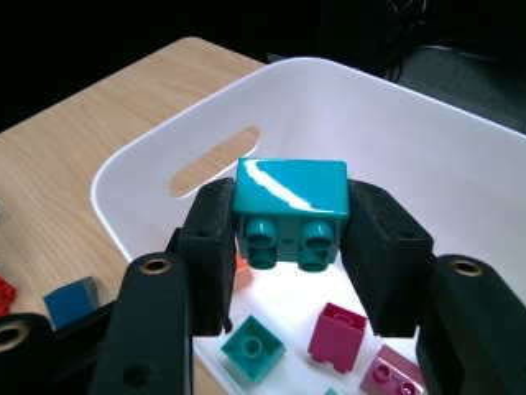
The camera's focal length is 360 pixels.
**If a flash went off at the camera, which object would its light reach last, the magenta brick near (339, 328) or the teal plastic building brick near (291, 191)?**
the magenta brick

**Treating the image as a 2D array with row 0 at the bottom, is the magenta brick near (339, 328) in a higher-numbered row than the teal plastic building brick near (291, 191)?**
no

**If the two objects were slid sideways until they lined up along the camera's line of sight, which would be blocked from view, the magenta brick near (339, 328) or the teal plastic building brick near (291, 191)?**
the magenta brick

